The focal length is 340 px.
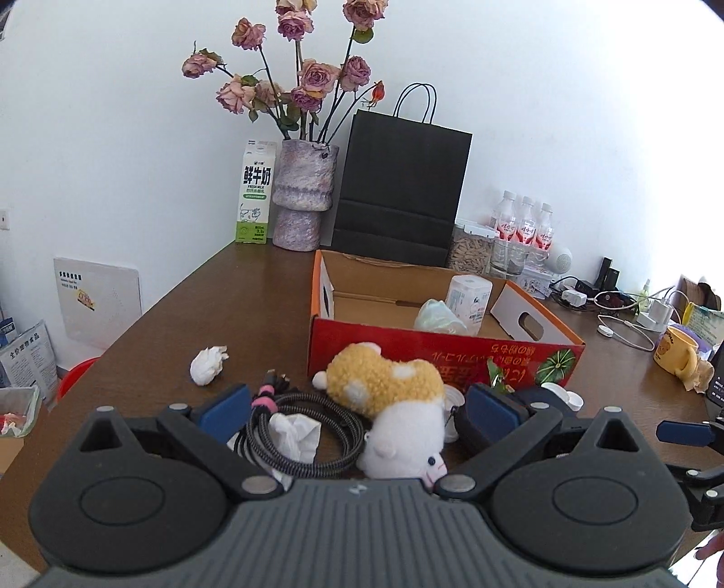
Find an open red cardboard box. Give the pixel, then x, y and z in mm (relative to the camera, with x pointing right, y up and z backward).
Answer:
[444,358], at (83, -54, -323)

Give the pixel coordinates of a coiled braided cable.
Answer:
[352, 435]

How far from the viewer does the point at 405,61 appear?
64.9cm

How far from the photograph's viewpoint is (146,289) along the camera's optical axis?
2.841 ft

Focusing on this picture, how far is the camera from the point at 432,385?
0.258 metres

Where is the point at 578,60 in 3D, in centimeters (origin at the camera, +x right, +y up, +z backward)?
(61.6, 67.9, -60.8)

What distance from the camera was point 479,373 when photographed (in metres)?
0.338

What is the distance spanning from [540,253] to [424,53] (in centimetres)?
58.5

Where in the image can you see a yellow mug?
(674, 358)

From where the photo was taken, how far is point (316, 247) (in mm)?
745

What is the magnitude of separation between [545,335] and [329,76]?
55.1 centimetres

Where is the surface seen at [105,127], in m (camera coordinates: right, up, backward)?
(-0.733, 0.508, -0.669)

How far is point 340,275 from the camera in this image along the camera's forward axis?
1.691ft

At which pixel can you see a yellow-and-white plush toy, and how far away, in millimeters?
[398,407], 243 millimeters

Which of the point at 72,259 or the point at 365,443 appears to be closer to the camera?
the point at 365,443

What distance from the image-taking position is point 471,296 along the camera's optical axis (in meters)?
0.431

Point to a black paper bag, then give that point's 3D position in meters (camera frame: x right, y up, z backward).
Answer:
(401, 190), at (0.087, 0.233, -0.672)

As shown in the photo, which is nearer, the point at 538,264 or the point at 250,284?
the point at 250,284

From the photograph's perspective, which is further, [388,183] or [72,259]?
[72,259]

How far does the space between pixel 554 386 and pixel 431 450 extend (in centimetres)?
22.4

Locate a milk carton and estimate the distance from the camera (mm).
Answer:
(256, 192), 682 mm

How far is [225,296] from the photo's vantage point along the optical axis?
463 mm

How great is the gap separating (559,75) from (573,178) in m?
0.298
